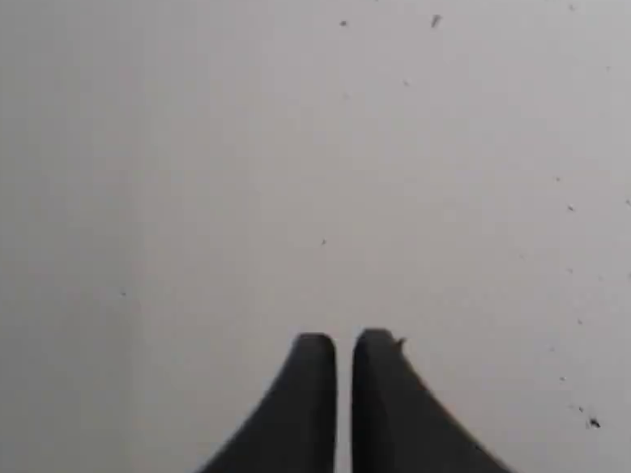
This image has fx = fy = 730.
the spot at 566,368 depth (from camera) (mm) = 245
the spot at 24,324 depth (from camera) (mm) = 242
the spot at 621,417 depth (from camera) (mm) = 246
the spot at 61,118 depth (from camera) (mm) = 236
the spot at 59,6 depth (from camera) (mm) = 232
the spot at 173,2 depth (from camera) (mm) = 232
